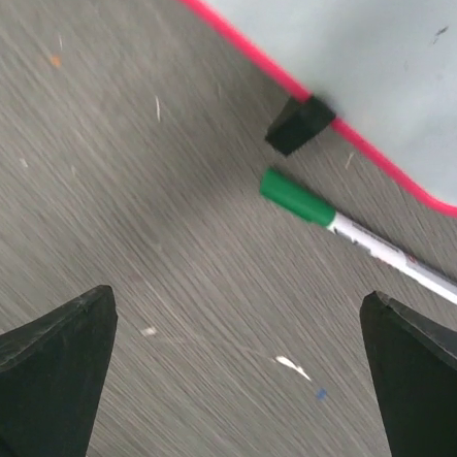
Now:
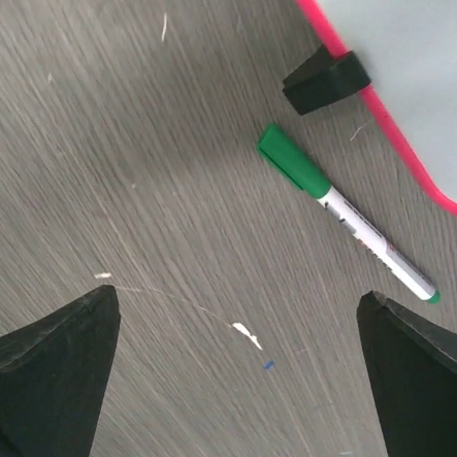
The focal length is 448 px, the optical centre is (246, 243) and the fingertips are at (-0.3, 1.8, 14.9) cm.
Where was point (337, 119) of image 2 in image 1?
[328, 151]
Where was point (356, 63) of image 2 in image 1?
[318, 102]
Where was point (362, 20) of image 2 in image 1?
[316, 66]
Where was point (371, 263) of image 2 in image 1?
[397, 278]
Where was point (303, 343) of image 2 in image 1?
[350, 367]
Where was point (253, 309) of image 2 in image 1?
[292, 342]
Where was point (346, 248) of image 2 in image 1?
[369, 267]
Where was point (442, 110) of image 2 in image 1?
[407, 126]
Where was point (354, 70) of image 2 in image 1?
[320, 108]
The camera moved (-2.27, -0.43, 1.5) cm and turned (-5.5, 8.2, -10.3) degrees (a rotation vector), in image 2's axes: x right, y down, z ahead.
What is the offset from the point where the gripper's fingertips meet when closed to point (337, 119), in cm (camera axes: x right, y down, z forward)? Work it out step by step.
Match in image 1: (328, 151)
Lens distortion: small
With the camera's turn undone = (328, 151) rotated by (5.5, -8.2, 10.3) degrees = (283, 118)
Shift in x = 283 - 337 = -54 px
Pixels from centre = 283 - 246 = 37 px
Depth = (focal length * move right - pixels from centre * move ahead) / shift = (448 * (-2.27) - 37 * 1.5) / (-54) = (-1016.96 - 55.5) / (-54) = -1072.46 / (-54) = 19.9 cm
Right of the camera = (x - centre x) * depth / focal length = (337 - 246) * 19.9 / 448 = 4.0 cm
Down from the camera = (y - centre y) * depth / focal length = (119 - 243) * 19.9 / 448 = -5.5 cm
From the fingertips = (right, down, depth) - fingertips = (4.0, -5.5, 19.9) - (-0.3, 1.8, 14.9) = (4.3, -7.3, 5.0) cm
Would the fingertips close on that exact spot? no
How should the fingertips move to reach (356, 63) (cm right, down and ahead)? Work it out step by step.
Match in image 1: (318, 102)
Lens distortion: small
With the camera's turn undone = (318, 102) rotated by (5.5, -8.2, 10.3) degrees = (283, 66)
Shift in x = 283 - 356 = -73 px
Pixels from centre = 283 - 246 = 37 px
Depth = (focal length * move right - pixels from centre * move ahead) / shift = (448 * (-2.27) - 37 * 1.5) / (-73) = (-1016.96 - 55.5) / (-73) = -1072.46 / (-73) = 14.7 cm
Right of the camera = (x - centre x) * depth / focal length = (356 - 246) * 14.7 / 448 = 3.6 cm
Down from the camera = (y - centre y) * depth / focal length = (63 - 243) * 14.7 / 448 = -5.9 cm
From the fingertips = (right, down, depth) - fingertips = (3.6, -5.9, 14.7) - (-0.3, 1.8, 14.9) = (3.9, -7.7, -0.2) cm
Would the fingertips close on that exact spot? no
